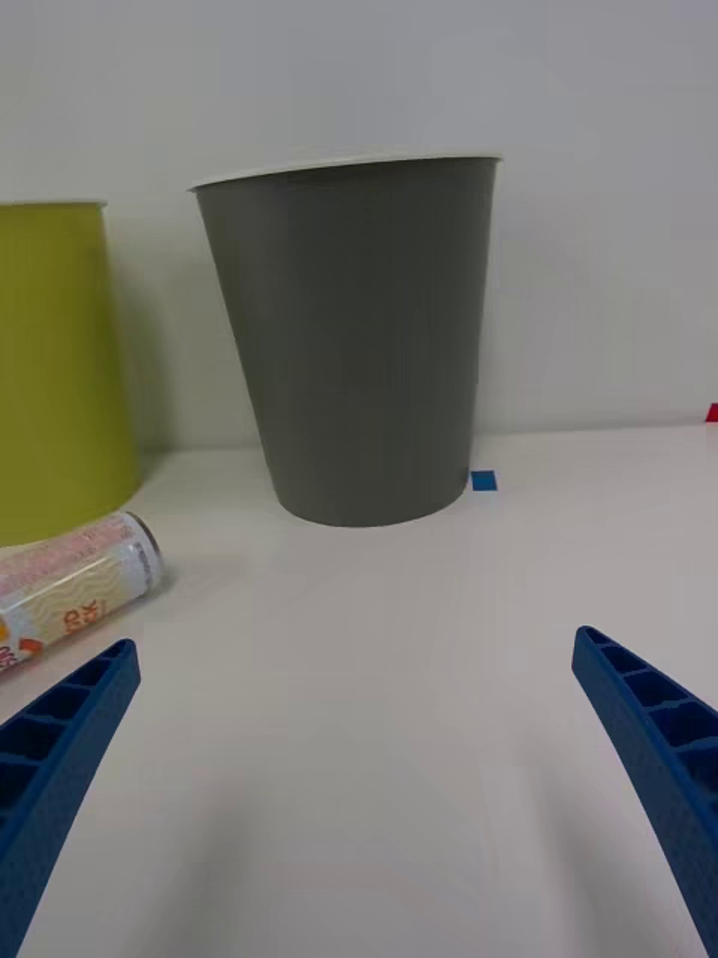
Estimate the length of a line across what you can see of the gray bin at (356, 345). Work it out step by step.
True size: about 22.7 cm
Edges: (344, 162), (362, 527)
Size in pixels = sqrt((362 - 344)^2 + (527 - 162)^2) = 365 px
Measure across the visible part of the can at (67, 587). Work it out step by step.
True size: about 5.2 cm
Edges: (44, 543), (88, 626)
Size in pixels = sqrt((88 - 44)^2 + (626 - 543)^2) = 94 px
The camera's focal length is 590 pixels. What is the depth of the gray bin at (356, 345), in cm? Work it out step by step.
Distance = focal length * true size / size in pixels = 590 * 22.7 / 365 = 36.7 cm
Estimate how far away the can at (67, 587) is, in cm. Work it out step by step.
Distance = focal length * true size / size in pixels = 590 * 5.2 / 94 = 32.6 cm
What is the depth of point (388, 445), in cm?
38.5
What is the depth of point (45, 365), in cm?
39.7
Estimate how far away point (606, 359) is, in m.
0.529
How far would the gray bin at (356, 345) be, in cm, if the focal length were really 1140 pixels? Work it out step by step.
Distance = focal length * true size / size in pixels = 1140 * 22.7 / 365 = 70.9 cm
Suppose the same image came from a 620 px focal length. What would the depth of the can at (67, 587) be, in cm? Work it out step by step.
Distance = focal length * true size / size in pixels = 620 * 5.2 / 94 = 34.3 cm
